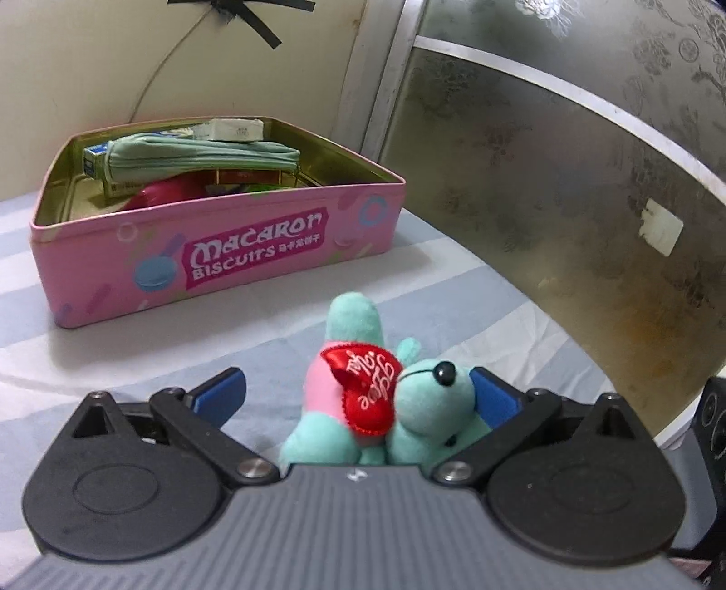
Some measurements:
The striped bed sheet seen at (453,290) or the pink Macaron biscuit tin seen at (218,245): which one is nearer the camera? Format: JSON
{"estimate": "pink Macaron biscuit tin"}

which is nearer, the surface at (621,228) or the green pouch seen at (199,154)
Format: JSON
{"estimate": "green pouch seen at (199,154)"}

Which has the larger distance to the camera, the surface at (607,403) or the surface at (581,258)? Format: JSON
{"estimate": "surface at (581,258)"}

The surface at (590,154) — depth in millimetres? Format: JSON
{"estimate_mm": 316}

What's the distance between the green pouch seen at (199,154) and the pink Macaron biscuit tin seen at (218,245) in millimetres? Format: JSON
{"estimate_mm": 94}

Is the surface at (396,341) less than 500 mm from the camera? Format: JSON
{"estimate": true}

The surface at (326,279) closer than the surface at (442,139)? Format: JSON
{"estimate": true}

